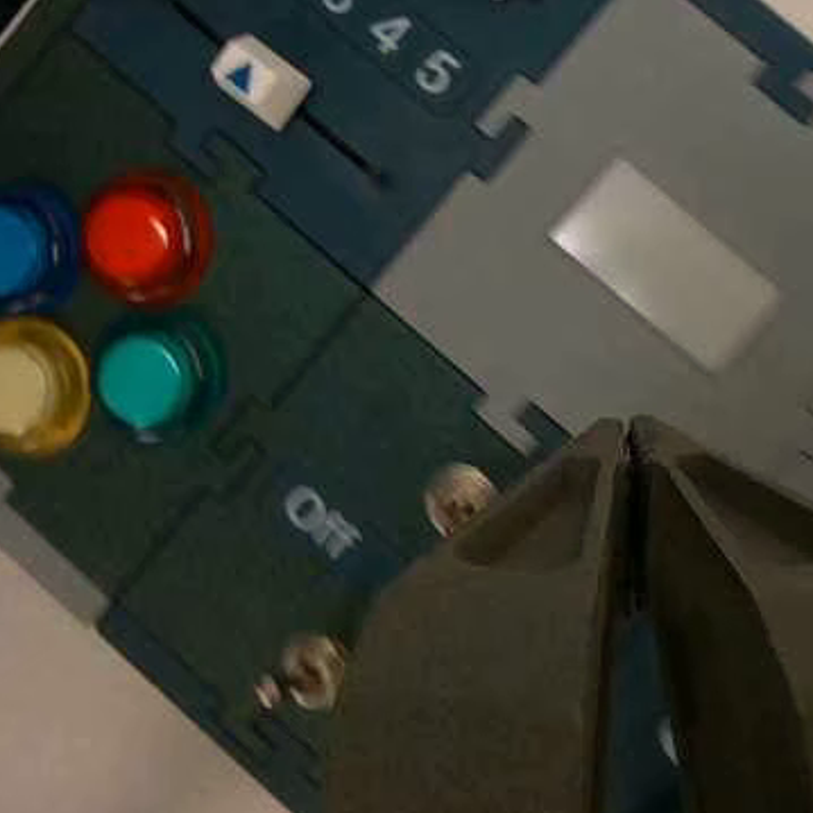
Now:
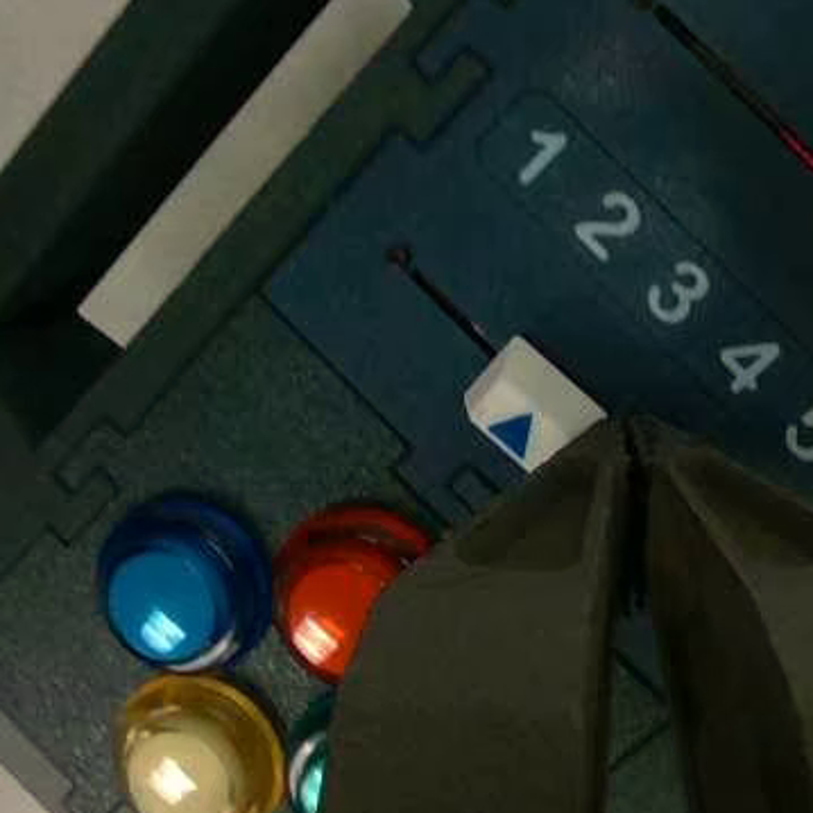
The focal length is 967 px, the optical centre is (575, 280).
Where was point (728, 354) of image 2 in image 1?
[376, 28]
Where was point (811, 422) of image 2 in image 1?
[432, 66]
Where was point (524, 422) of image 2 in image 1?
[246, 69]
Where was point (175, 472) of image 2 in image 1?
[9, 165]
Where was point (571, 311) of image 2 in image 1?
[276, 13]
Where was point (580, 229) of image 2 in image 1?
out of view
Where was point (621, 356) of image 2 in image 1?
[309, 39]
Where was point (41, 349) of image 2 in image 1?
out of view
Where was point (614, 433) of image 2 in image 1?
on the gripper
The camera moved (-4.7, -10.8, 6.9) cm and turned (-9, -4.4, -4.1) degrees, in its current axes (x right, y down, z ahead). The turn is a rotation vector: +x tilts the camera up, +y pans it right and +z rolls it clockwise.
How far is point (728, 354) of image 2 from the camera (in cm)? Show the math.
Match in image 1: (376, 28)
Lens distortion: small
Without the rotation = (376, 28) rotated by (9, 4.4, 4.1) degrees = (468, -150)
Disparity in y = -150 − 354 = -504 px
Pixels from centre = -150 − 280 = -430 px
Depth = (focal length × move down − pixels from centre × move ahead) ÷ disparity = (967 × (-10.8) − (-430) × 6.9) ÷ (-504) = (-10443.6 − (-2967)) ÷ (-504) = -7476.6 ÷ (-504) = 14.8 cm
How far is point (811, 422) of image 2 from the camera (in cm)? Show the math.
Match in image 1: (432, 66)
Lens distortion: small
Without the rotation = (432, 66) rotated by (9, 4.4, 4.1) degrees = (524, -106)
Disparity in y = -106 − 422 = -528 px
Pixels from centre = -106 − 280 = -386 px
Depth = (focal length × move down − pixels from centre × move ahead) ÷ disparity = (967 × (-10.8) − (-386) × 6.9) ÷ (-528) = (-10443.6 − (-2663.4)) ÷ (-528) = -7780.2 ÷ (-528) = 14.7 cm
